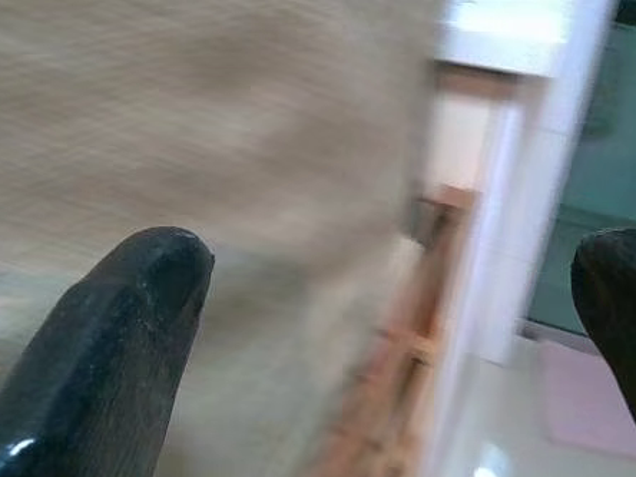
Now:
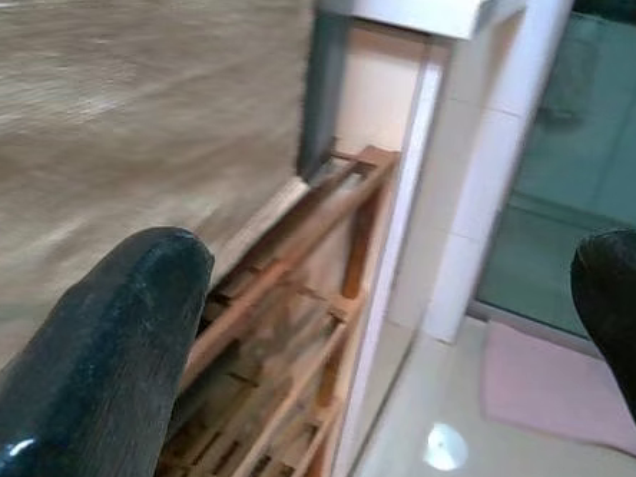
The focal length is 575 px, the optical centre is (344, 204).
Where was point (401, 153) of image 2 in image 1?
[475, 192]
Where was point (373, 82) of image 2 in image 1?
[447, 123]
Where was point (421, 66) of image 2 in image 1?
[492, 103]
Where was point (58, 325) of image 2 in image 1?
on the gripper
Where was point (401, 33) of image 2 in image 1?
[477, 73]
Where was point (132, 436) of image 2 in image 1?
on the gripper
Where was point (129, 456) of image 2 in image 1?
on the gripper
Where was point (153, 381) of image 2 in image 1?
on the gripper
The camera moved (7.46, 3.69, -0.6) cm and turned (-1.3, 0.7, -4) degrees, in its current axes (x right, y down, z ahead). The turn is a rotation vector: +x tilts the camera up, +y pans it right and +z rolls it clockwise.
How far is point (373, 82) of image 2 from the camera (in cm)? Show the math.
Match in image 1: (447, 123)
Lens distortion: small
Corrected for the turn = (447, 123) rotated by (1.3, -0.7, 4) degrees = (446, 117)
Disparity in x = 446 - 373 = 73 px
Pixels from centre = 446 - 344 = 102 px
Depth = (focal length * move right - pixels from centre * move ahead) / disparity = (575 * 7.46 - 102 * (-0.6)) / 73 = (4289.5 - (-61.2)) / 73 = 4350.7 / 73 = 59.6 cm
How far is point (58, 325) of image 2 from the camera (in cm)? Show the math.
Match in image 1: it moves with the camera, so can't triangulate
Depth: about 6.6 cm
